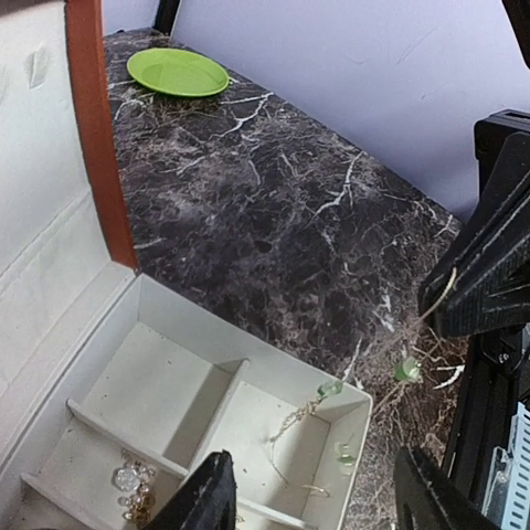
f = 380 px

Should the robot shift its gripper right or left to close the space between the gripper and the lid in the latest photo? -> left
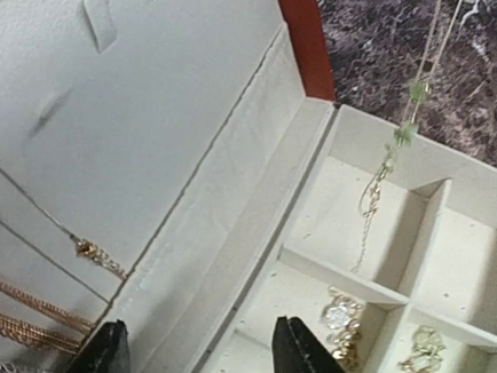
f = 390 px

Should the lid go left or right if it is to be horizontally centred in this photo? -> right
